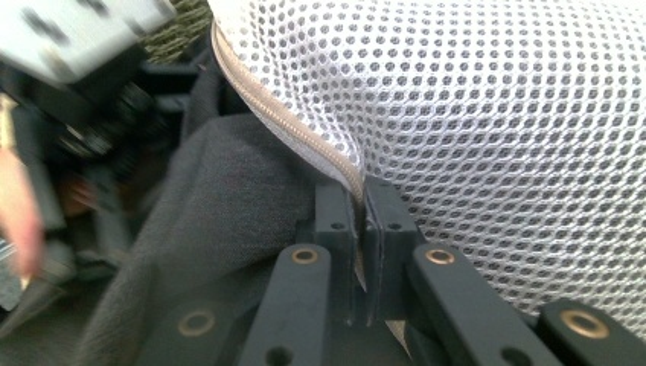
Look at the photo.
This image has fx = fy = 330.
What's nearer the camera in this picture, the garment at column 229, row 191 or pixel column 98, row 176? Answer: the garment at column 229, row 191
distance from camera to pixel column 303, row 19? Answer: 10.4 centimeters
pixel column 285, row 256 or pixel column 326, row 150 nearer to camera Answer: pixel column 285, row 256
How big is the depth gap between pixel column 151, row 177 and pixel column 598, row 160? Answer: 7.6 centimeters
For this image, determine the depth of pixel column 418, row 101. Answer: 11.4 centimeters
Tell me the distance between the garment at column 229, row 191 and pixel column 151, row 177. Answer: 8.3 centimeters
